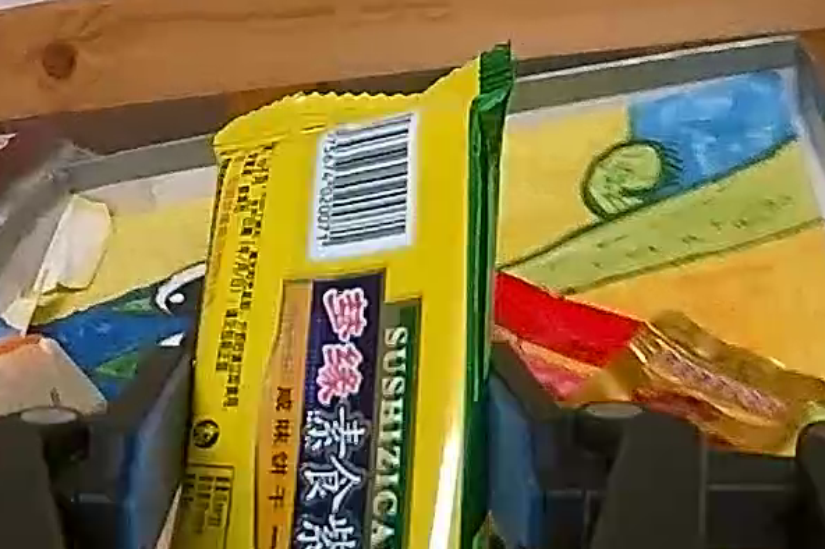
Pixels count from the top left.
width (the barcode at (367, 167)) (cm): 1.4
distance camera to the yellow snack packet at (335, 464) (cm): 12.0
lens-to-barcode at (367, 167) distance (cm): 14.5
